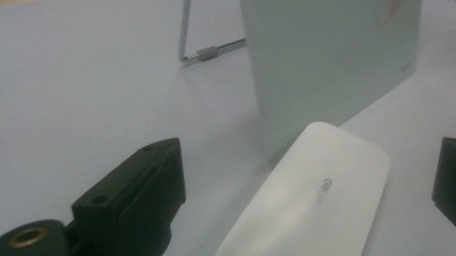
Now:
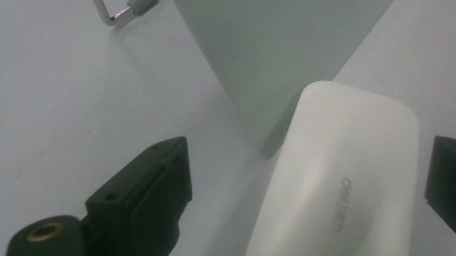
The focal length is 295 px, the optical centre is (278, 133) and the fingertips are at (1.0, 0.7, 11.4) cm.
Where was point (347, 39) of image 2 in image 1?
[349, 104]
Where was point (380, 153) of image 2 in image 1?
[358, 171]
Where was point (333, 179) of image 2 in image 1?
[319, 178]
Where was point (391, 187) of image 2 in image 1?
[362, 192]
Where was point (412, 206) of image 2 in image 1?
[376, 208]
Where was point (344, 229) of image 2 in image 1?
[320, 209]
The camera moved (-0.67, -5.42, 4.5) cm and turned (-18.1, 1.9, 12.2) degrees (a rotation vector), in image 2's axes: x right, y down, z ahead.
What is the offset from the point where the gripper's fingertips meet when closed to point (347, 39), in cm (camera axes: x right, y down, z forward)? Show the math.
Same point in image 1: (349, 104)
Lens distortion: small
With the camera's turn undone = (349, 104) rotated by (18.1, -1.9, -12.2) degrees = (326, -11)
Shift in y = -11 − 39 = -50 px
Pixels from centre = -11 − 133 = -144 px
Depth = (focal length × move down − pixels from centre × move ahead) / shift = (295 × (-5.42) − (-144) × 4.5) / (-50) = (-1598.9 − (-648)) / (-50) = -950.9 / (-50) = 19.0 cm
Right of the camera = (x − centre x) × depth / focal length = (347 − 278) × 19.0 / 295 = 4.4 cm
Down from the camera = (y − centre y) × depth / focal length = (39 − 133) × 19.0 / 295 = -6.1 cm
From the fingertips = (right, down, depth) − fingertips = (4.4, -6.1, 19.0) − (1.0, 0.7, 11.4) = (3.4, -6.8, 7.6) cm
Between the fingers? no
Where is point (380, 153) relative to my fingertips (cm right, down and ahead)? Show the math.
Same point in image 1: (358, 171)
Lens distortion: small
With the camera's turn undone = (358, 171) rotated by (18.1, -1.9, -12.2) degrees = (345, 61)
Shift in y = 61 − 153 = -92 px
Pixels from centre = 61 − 133 = -72 px
Depth = (focal length × move down − pixels from centre × move ahead) / shift = (295 × (-5.42) − (-72) × 4.5) / (-92) = (-1598.9 − (-324)) / (-92) = -1274.9 / (-92) = 13.9 cm
Right of the camera = (x − centre x) × depth / focal length = (380 − 278) × 13.9 / 295 = 4.8 cm
Down from the camera = (y − centre y) × depth / focal length = (153 − 133) × 13.9 / 295 = 0.9 cm
From the fingertips = (right, down, depth) − fingertips = (4.8, 0.9, 13.9) − (1.0, 0.7, 11.4) = (3.8, 0.2, 2.5) cm
Between the fingers? no
